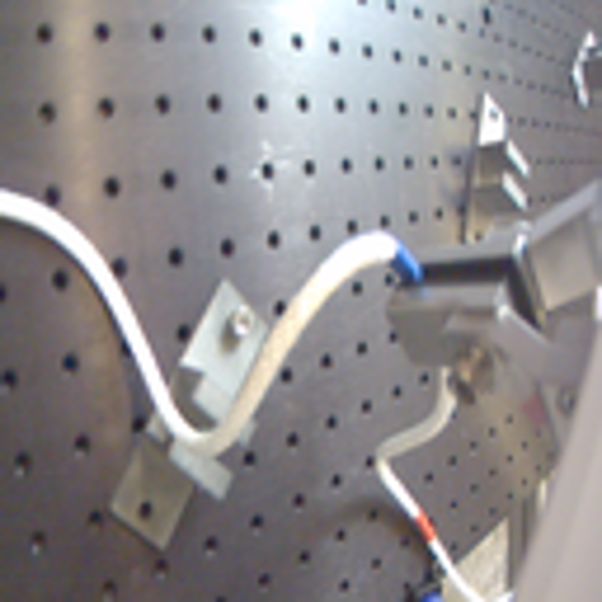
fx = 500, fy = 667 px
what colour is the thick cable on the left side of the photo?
It's white.
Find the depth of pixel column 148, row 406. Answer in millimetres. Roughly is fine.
194
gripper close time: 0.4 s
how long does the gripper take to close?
It takes 0.4 s to close.
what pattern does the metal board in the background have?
It has a regular grid of small round holes.
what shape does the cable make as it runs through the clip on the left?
It dips down into a U-shaped bend at the clip.
